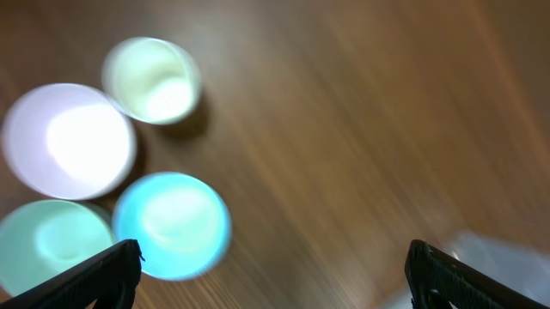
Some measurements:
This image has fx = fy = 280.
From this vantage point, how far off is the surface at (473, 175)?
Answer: The surface at (473, 175) has a depth from the camera of 0.406 metres.
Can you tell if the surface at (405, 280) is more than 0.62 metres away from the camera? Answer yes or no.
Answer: no
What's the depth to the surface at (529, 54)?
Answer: The distance between the lens and the surface at (529, 54) is 0.403 metres.
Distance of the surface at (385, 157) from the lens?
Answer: Seen from the camera, the surface at (385, 157) lies at a depth of 0.385 metres.
